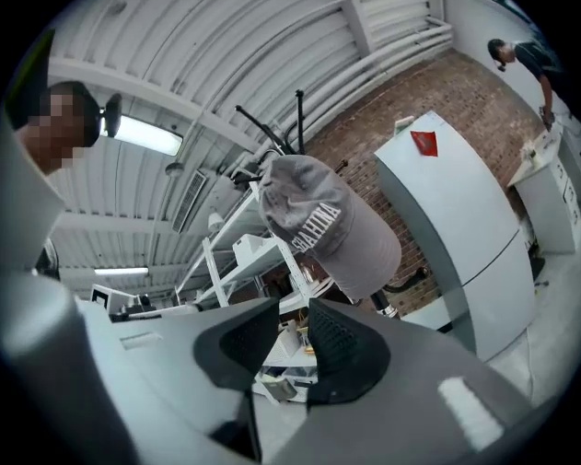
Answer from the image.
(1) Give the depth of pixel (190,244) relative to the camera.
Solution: 297 cm
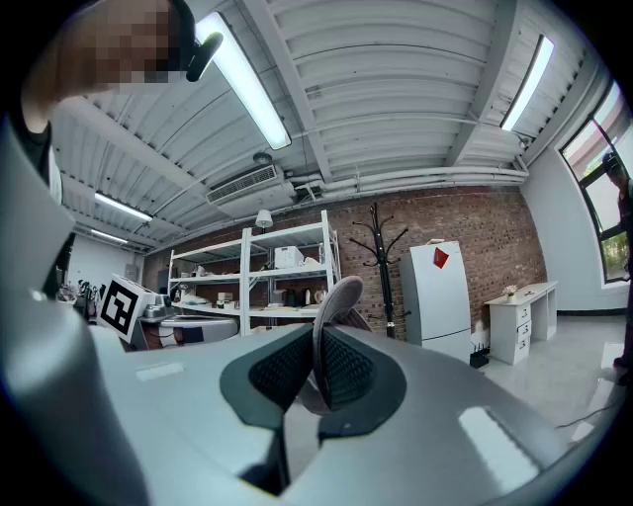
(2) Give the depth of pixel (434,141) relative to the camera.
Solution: 142 cm
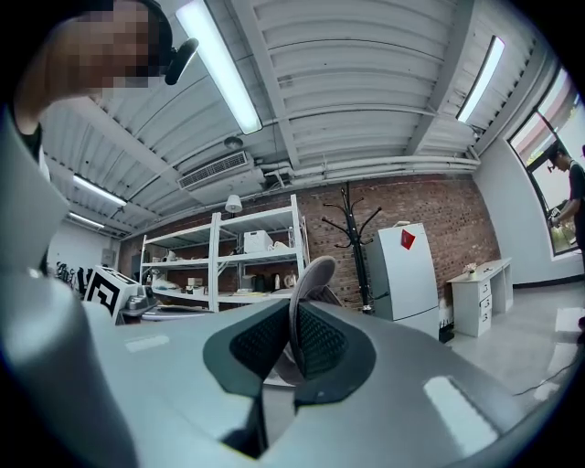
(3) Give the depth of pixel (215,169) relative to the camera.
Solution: 164 cm
